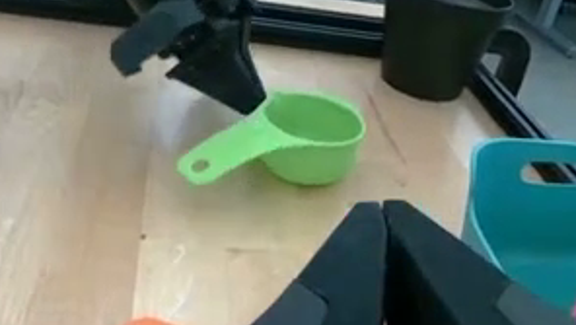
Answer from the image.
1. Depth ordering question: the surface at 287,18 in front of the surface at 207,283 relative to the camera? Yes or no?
no
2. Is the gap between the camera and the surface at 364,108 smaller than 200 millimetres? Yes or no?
no
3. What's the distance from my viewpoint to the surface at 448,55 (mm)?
545 millimetres
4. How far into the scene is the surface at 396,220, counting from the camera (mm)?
95 millimetres
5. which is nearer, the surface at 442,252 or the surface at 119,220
the surface at 442,252
